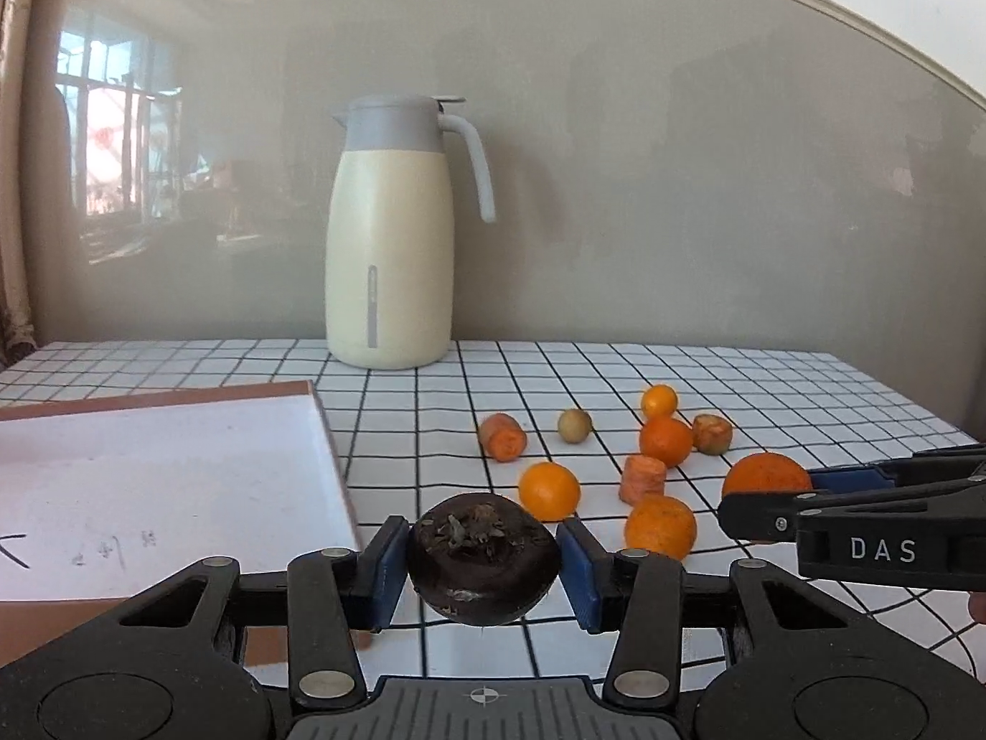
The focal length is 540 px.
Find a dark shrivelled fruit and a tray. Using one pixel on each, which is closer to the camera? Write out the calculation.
Dark shrivelled fruit: pixel (479, 560), depth ≈ 12.7 cm
Tray: pixel (44, 512), depth ≈ 25.2 cm
Comparison: 12.7 < 25.2
Closer: dark shrivelled fruit
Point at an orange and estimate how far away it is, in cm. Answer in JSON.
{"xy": [662, 525], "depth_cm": 26.3}
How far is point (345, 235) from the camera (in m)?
0.48
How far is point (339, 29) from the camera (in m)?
0.51
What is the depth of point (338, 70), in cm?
52.6
